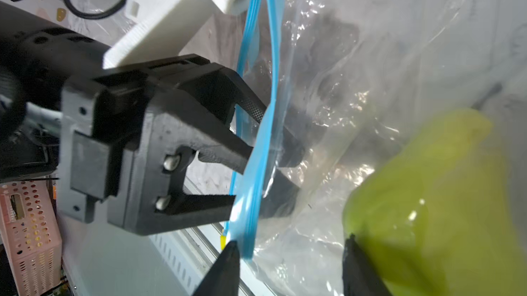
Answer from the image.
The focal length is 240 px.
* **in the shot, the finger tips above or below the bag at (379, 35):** below
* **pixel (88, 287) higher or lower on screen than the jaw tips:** lower
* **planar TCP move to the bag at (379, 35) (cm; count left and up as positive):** -5, +7
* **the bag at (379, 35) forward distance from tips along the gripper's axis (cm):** 8
